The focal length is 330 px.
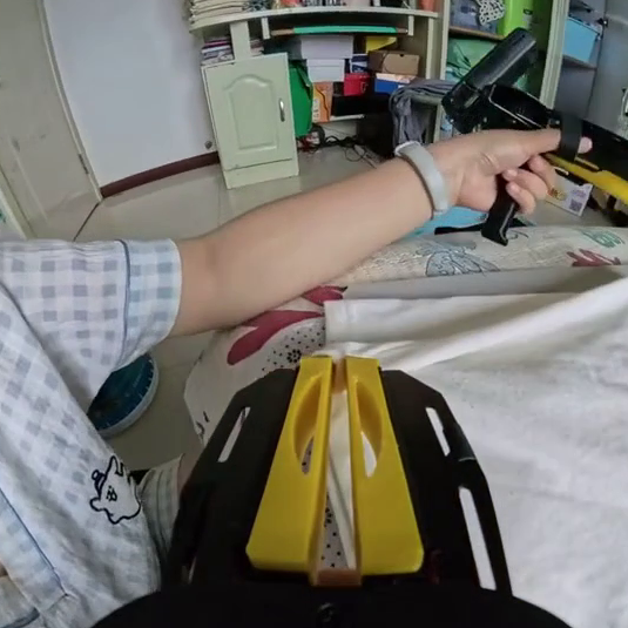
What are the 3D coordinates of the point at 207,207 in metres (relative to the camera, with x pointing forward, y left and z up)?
(1.669, 0.558, 0.566)

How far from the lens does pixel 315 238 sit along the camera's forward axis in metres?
0.240

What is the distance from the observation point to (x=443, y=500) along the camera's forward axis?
61 mm

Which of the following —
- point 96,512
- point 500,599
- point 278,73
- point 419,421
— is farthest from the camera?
point 278,73

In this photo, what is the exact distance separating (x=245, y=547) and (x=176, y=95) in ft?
8.108

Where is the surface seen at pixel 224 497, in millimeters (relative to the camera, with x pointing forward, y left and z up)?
(66, 21, -41)

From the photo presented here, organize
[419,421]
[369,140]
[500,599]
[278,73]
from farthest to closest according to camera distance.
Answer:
[369,140] → [278,73] → [419,421] → [500,599]

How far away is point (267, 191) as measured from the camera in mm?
1713

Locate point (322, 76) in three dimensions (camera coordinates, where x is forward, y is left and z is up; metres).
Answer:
(1.677, -0.021, 1.373)

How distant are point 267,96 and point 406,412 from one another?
1.850 metres

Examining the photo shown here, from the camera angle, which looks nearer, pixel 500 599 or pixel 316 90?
pixel 500 599

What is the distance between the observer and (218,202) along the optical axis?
1696 mm

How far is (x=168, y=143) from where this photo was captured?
2.033 m

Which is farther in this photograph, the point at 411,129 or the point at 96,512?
the point at 411,129

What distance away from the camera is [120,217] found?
5.907 feet

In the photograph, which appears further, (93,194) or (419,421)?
(93,194)

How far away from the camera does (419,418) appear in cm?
8.6

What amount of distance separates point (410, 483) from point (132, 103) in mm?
2544

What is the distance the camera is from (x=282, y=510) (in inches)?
2.48

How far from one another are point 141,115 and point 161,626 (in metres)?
2.546

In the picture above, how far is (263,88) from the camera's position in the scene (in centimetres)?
148.8

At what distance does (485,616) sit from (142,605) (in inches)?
2.34

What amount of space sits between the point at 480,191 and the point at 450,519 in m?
0.266
